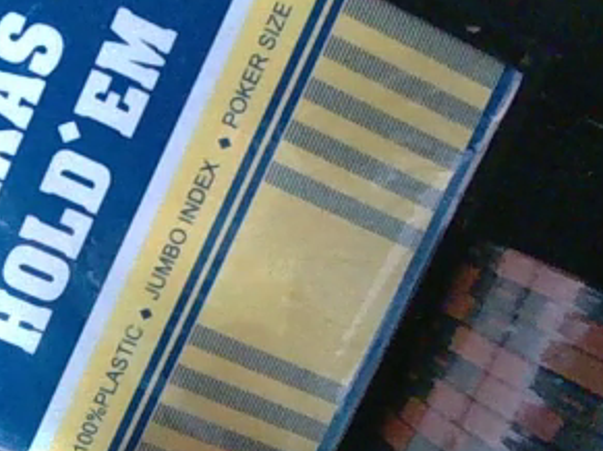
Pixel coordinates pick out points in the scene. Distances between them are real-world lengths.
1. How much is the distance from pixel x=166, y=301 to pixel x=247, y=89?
roughly 2.5 cm
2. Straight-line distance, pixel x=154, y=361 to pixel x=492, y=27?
roughly 5.5 cm
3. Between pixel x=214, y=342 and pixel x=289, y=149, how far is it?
roughly 2.3 cm
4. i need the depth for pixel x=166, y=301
roughly 9.0 cm
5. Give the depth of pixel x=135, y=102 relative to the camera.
roughly 8.7 cm
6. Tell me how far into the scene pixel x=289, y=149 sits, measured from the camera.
roughly 9.2 cm
